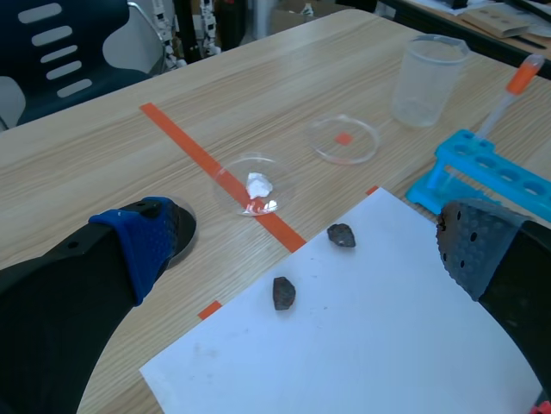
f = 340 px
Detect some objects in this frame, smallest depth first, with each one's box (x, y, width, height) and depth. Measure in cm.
1. plastic tube with orange: [476, 54, 69, 87]; 25.4 cm
2. dark rock: [273, 277, 23, 33]; 28.0 cm
3. white paper sheet: [141, 189, 400, 225]; 28.2 cm
4. blue test tube rack: [406, 129, 145, 92]; 31.7 cm
5. dark rock: [327, 223, 29, 25]; 32.2 cm
6. clear petri dish: [161, 195, 37, 74]; 34.3 cm
7. crumpled white paper: [246, 172, 27, 27]; 36.6 cm
8. clear petri dish: [214, 153, 81, 63]; 38.1 cm
9. clear plastic beaker: [392, 34, 77, 93]; 39.7 cm
10. clear petri dish: [306, 115, 74, 50]; 44.4 cm
11. cardboard box: [460, 5, 69, 33]; 67.8 cm
12. dark blue chair: [0, 0, 155, 125]; 92.7 cm

